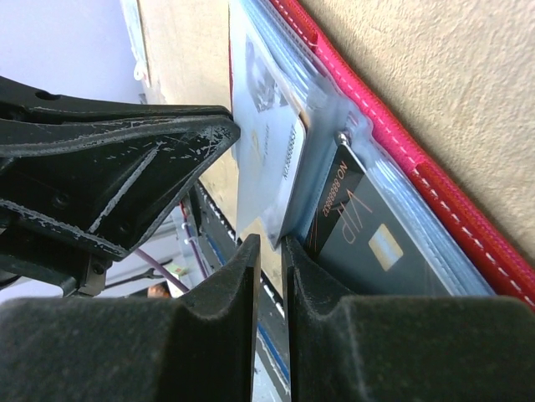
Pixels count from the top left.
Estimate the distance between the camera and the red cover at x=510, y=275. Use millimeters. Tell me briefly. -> Around 62 mm.
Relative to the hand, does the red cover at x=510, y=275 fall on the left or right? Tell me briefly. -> Looks like right.
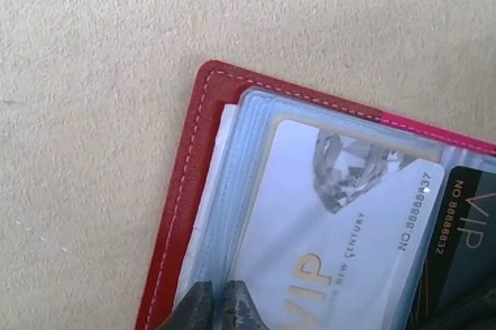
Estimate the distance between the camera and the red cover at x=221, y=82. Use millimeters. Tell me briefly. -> Around 149 mm.
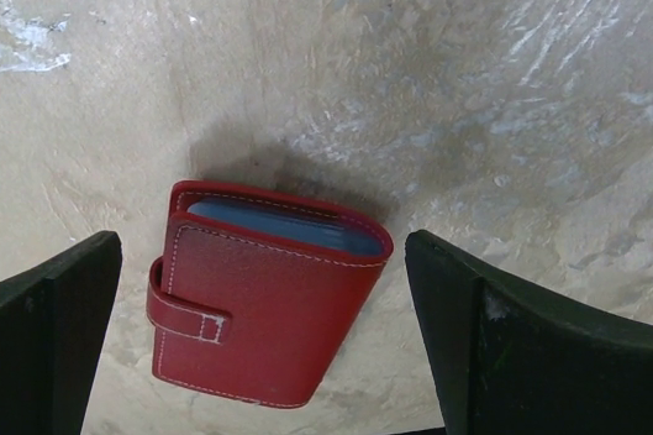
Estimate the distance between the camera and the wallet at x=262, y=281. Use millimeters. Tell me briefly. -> Around 163 mm.
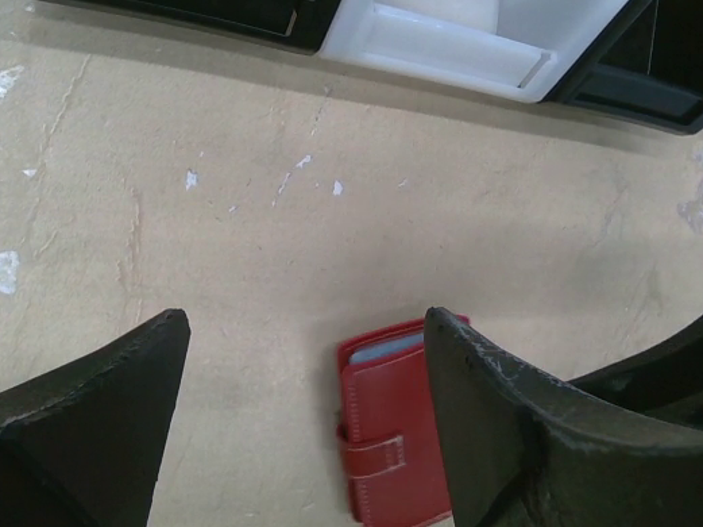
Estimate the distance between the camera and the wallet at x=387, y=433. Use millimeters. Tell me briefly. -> Around 258 mm.
